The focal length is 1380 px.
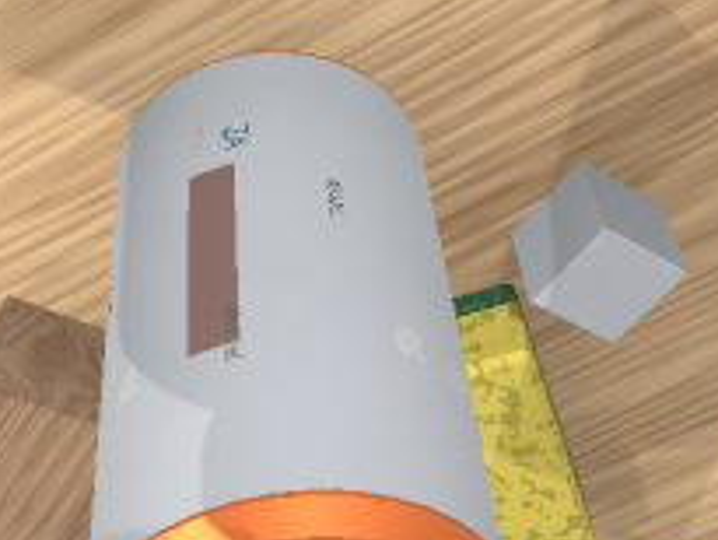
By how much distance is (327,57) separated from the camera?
28.2 cm

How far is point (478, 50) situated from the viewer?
0.947ft

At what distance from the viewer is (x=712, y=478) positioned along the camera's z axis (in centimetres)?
39.4

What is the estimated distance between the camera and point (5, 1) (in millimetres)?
272
